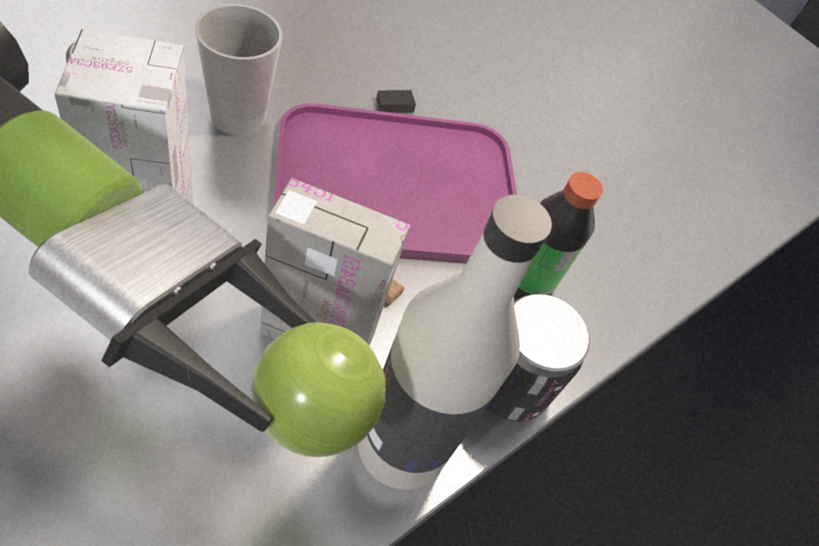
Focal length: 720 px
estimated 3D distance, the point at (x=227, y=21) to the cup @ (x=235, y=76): 7.1 cm
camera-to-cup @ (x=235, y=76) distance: 67.4 cm
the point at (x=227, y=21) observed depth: 70.6 cm
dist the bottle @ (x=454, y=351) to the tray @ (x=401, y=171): 38.6 cm
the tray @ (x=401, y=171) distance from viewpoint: 76.5 cm
